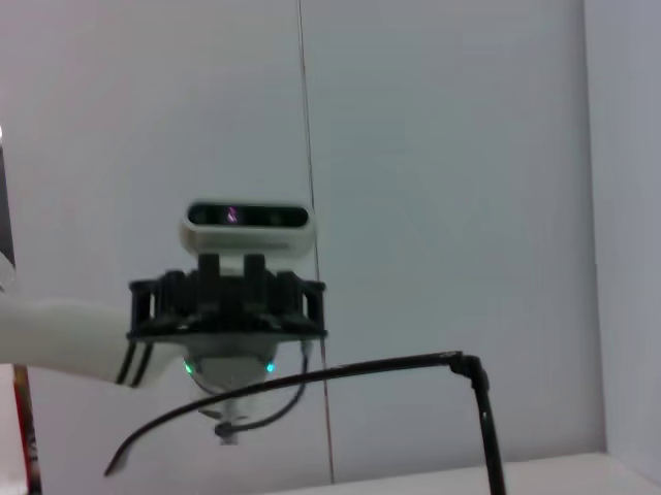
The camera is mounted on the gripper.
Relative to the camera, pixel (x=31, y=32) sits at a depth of 31.9 in.
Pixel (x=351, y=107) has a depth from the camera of 33.0 in.
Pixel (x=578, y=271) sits 34.8 in from the camera.
